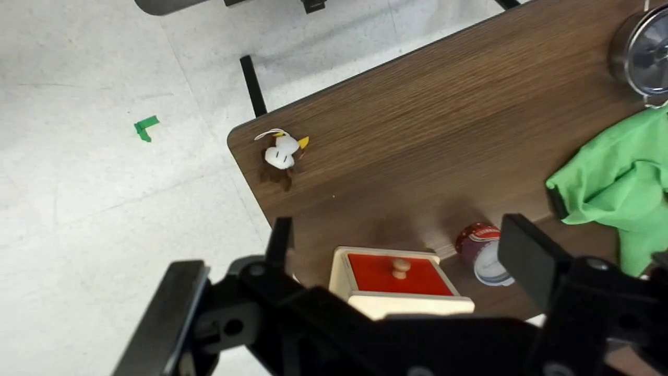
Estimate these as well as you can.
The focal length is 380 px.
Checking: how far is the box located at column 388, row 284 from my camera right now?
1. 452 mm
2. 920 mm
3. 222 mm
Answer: 1.
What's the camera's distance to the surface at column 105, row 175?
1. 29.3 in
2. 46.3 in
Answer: 2.
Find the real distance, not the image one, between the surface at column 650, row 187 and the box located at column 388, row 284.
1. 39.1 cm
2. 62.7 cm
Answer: 1.
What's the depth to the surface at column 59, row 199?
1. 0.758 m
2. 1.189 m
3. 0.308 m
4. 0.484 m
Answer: 2.
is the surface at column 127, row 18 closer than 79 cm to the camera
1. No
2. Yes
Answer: 1.
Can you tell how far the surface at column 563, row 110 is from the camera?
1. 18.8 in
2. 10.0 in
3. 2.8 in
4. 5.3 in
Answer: 1.
